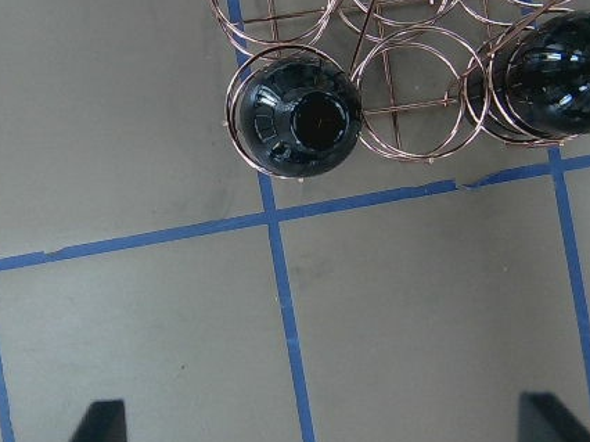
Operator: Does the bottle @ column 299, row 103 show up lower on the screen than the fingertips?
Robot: no
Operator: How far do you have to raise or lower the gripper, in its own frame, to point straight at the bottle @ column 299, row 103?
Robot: up 7 centimeters
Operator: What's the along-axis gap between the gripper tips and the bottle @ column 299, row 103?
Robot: 12 centimeters
